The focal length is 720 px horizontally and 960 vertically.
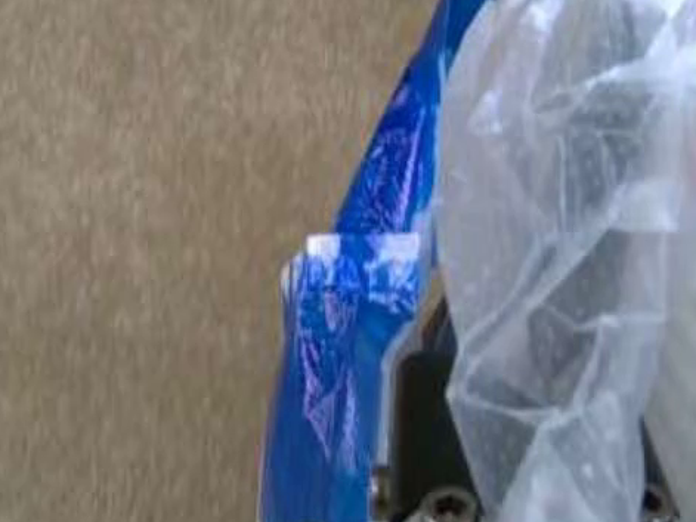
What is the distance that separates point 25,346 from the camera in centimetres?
37.8

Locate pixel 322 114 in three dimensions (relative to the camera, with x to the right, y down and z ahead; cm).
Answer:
(-1.3, -6.4, 43.9)

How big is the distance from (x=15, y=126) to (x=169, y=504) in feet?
0.607

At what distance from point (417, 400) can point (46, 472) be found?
286 mm

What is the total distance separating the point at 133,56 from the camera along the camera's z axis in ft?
1.465

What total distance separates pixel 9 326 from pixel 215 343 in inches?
3.94

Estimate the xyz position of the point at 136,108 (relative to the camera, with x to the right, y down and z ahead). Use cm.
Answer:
(-11.8, -6.4, 43.4)

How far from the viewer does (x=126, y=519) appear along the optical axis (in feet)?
1.152

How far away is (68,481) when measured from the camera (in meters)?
0.355

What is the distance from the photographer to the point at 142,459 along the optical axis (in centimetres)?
36.1

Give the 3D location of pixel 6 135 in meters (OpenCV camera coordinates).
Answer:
(-0.184, -0.050, 0.423)

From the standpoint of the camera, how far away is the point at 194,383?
0.377m

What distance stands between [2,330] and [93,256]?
51 millimetres

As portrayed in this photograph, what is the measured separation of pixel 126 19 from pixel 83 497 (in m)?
0.217

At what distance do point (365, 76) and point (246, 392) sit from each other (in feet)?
0.544

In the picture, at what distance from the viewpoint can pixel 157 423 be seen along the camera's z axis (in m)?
0.369

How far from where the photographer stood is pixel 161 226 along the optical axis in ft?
1.337

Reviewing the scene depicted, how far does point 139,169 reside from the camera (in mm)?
420
